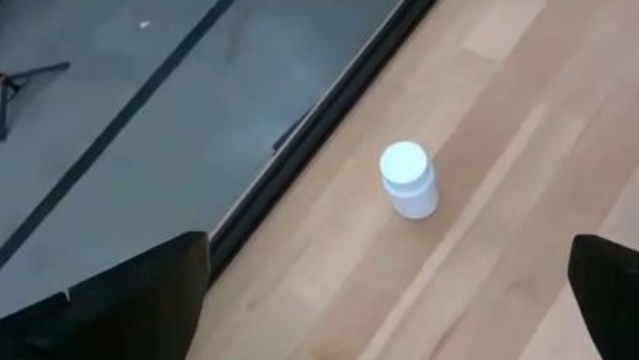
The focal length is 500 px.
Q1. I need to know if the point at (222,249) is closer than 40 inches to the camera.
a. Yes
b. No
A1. a

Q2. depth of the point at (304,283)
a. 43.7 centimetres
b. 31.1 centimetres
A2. a

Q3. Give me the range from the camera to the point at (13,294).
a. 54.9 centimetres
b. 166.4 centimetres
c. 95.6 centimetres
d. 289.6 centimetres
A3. b

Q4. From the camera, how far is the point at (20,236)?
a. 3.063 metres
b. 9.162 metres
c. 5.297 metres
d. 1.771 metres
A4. d

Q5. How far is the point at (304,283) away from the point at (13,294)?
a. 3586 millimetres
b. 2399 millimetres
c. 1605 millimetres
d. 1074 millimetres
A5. c

